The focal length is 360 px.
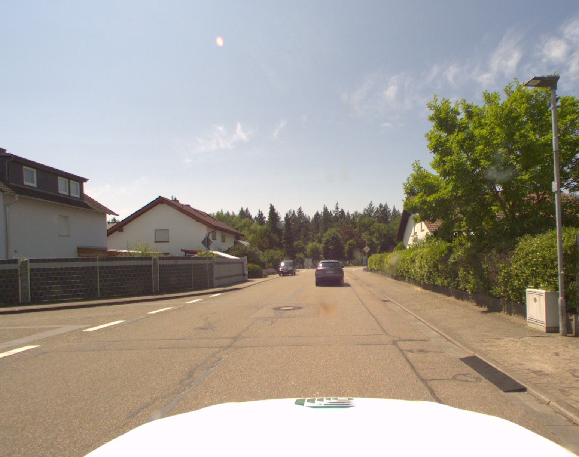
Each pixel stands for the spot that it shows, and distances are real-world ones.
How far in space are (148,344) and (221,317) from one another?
3342 mm

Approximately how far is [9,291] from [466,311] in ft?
57.7

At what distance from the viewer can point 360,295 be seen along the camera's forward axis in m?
15.7

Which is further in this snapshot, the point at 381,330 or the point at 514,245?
the point at 514,245

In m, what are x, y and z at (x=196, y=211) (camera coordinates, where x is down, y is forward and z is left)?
(-1.70, 42.57, 10.29)

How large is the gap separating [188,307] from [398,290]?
31.7 feet

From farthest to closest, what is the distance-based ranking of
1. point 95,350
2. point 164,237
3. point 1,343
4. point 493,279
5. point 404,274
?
1. point 164,237
2. point 404,274
3. point 493,279
4. point 1,343
5. point 95,350

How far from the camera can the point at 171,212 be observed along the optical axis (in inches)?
1506

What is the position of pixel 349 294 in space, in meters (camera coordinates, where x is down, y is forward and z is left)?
(2.98, 16.12, -2.80)

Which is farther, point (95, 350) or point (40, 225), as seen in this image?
point (40, 225)

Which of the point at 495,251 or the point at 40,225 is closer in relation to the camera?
the point at 495,251

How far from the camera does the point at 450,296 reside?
12913 millimetres

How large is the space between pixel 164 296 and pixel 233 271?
1132 centimetres

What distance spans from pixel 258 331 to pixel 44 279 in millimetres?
13016

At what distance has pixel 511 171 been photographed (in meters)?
10.1

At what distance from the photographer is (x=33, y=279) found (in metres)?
16.2

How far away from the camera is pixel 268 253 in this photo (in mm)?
51778

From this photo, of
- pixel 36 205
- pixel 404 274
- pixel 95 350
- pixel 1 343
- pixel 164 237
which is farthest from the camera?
pixel 164 237

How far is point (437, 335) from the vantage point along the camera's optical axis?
22.6 ft

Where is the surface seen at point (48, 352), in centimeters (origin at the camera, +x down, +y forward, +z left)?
(212, 640, 407)

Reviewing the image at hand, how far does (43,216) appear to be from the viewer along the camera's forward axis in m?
24.1

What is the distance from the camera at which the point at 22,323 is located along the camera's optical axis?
969 cm

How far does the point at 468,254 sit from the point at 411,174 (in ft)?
9.96
